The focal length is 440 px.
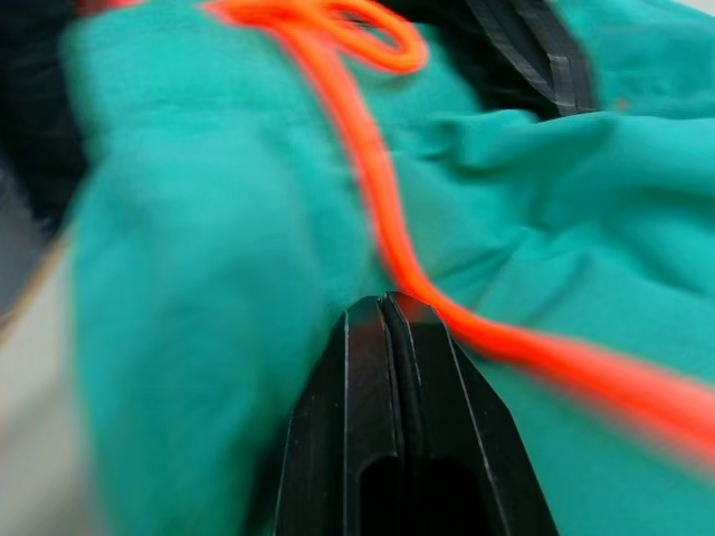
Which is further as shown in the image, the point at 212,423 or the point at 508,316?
the point at 508,316

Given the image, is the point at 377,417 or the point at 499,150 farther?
the point at 499,150

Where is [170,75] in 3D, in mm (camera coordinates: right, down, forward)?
(-38, -39, 90)

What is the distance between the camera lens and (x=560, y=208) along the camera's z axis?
0.110 meters

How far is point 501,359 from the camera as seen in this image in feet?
0.283

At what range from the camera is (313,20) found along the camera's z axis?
0.349 ft

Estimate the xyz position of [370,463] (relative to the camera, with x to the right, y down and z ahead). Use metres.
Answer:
(0.002, 0.025, 0.055)

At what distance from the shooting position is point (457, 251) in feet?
0.332

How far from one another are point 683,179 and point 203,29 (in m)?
0.112

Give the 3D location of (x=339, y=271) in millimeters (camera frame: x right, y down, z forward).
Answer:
(-3, 1, 88)

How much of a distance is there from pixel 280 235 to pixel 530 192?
0.222ft

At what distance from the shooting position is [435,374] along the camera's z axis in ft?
0.214

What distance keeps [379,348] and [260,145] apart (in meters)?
0.048

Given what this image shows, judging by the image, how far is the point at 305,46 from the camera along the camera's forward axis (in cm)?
10.2

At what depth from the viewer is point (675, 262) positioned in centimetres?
9.7

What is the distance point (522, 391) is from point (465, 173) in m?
0.055

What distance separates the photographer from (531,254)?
0.106 metres

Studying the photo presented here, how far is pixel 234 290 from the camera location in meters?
0.071

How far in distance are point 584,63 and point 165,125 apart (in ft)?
0.383

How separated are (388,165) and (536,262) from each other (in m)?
0.042
